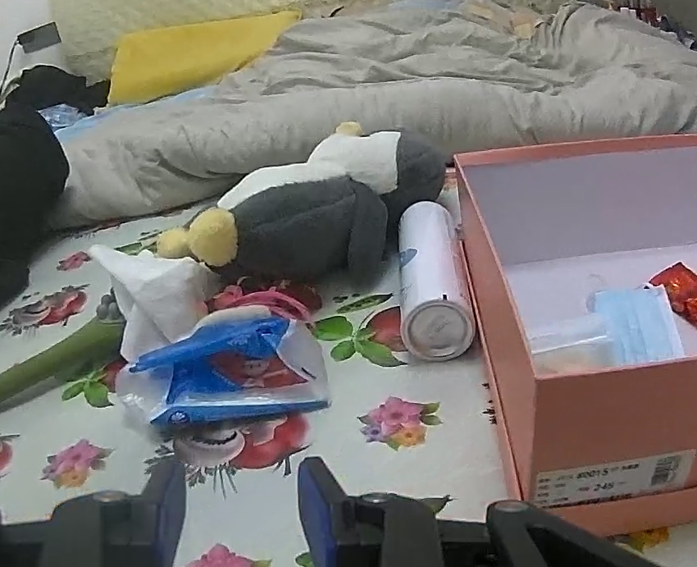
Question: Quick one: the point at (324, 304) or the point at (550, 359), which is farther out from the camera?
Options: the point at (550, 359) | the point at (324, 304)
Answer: the point at (324, 304)

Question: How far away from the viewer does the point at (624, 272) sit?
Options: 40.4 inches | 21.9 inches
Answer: 21.9 inches

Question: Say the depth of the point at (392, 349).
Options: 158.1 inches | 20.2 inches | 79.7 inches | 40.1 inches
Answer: 20.2 inches

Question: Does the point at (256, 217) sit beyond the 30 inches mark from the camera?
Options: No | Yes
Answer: No

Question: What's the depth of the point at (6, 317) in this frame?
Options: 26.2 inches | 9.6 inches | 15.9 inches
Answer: 26.2 inches

